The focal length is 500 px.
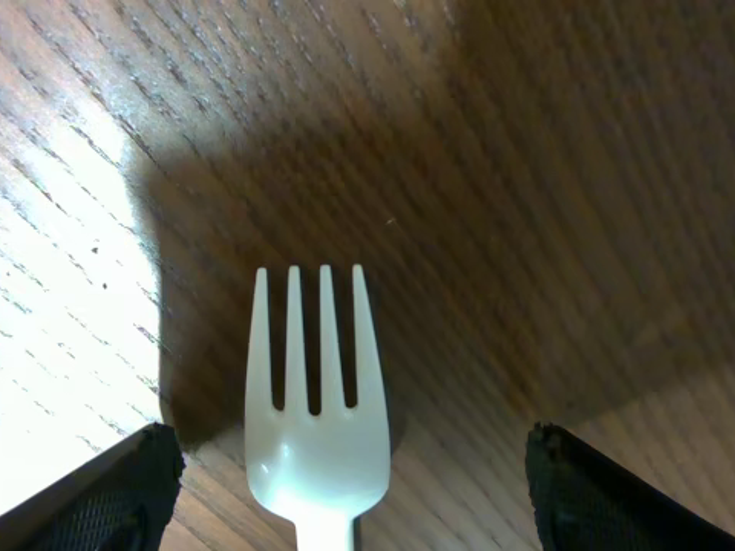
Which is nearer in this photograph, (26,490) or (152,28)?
(152,28)

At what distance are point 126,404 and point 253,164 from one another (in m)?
0.05

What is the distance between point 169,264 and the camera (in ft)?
0.26

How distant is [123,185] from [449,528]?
101mm

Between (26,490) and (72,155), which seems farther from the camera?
(26,490)

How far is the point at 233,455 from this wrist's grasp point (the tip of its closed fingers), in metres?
0.02

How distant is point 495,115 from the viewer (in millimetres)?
73

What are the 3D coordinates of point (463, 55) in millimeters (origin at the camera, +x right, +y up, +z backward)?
(13, 30, -69)

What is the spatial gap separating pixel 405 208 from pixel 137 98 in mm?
42

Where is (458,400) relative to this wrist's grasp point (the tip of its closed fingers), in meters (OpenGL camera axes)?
(0.022, 0.010, -0.003)

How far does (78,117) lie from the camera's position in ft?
0.23

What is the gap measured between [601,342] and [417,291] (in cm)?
3.7

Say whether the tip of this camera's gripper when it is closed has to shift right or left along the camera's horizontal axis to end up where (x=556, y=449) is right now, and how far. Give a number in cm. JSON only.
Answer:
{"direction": "right", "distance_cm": 3.7}

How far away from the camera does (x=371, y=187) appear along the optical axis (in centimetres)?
7.7

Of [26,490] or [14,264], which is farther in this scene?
[26,490]

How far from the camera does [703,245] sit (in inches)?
3.37

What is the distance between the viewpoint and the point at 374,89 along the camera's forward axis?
7.0 cm

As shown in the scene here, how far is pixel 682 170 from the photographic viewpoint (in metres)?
0.08

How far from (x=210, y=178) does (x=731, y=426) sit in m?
0.12

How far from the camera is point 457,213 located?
8.0 centimetres

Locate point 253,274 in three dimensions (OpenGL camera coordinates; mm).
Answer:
(-19, 0, -82)

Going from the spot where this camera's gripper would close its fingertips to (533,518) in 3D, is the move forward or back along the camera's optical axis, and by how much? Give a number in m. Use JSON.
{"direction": "forward", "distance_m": 0.021}

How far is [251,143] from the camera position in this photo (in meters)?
0.07

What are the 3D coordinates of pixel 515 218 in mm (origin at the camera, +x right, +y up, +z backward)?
(24, 9, -81)

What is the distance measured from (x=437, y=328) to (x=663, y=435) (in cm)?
5.8
